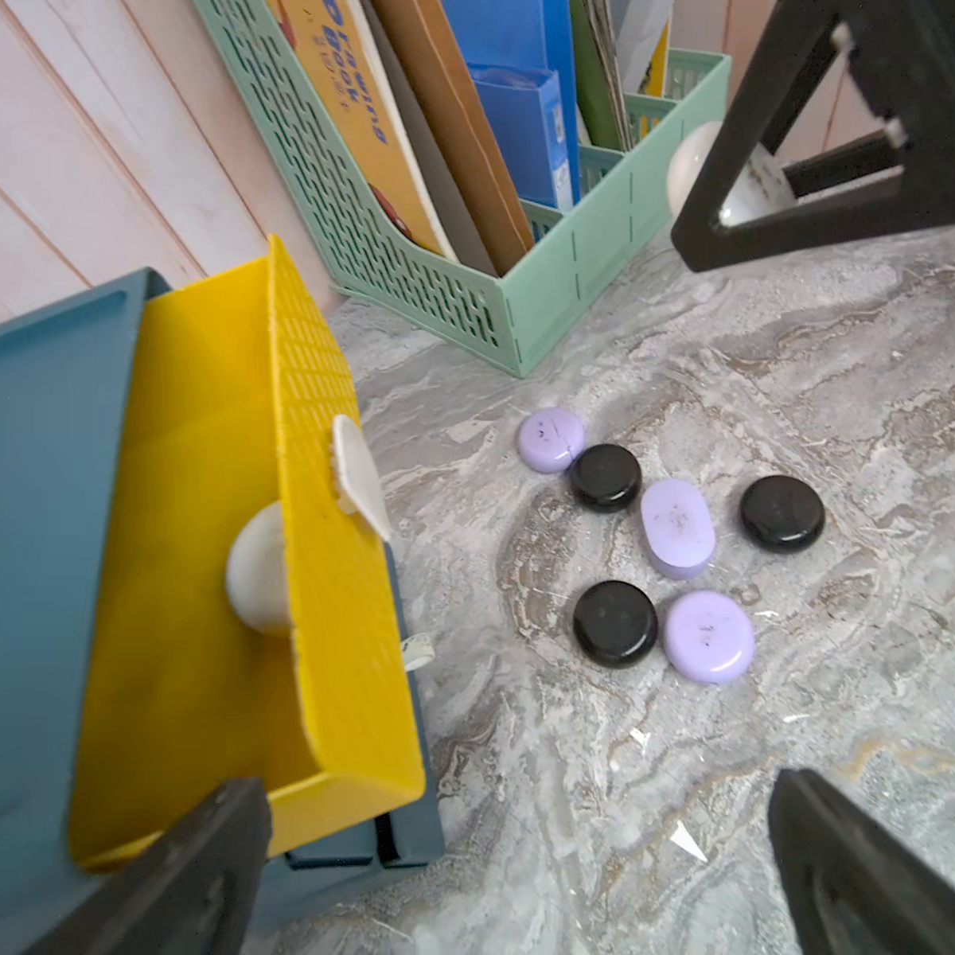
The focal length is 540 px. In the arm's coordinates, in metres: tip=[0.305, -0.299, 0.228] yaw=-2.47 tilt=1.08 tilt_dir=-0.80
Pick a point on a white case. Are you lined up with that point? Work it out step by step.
White case: at (255, 569)
Spot straight below the gripper: (598, 846)
Offset right in the image ~ -0.094 m
Offset up in the image ~ 0.066 m
Image right, in the arm's axes = (cos(yaw), sin(yaw)) = (cos(-2.47), sin(-2.47)) = (-0.783, -0.622)
Image up, in the arm's axes = (-sin(yaw), cos(yaw)) = (0.622, -0.783)
Move = offset right * image right + offset up * image up = -0.094 * (-0.783, -0.622) + 0.066 * (0.622, -0.783) = (0.115, 0.007) m
New position = tip + move = (0.305, -0.299) + (0.115, 0.007) = (0.420, -0.292) m
Distance to move = sqrt(0.115**2 + 0.007**2) = 0.115 m
Lined up (within 0.02 m)? 0.115 >= 0.02, so no
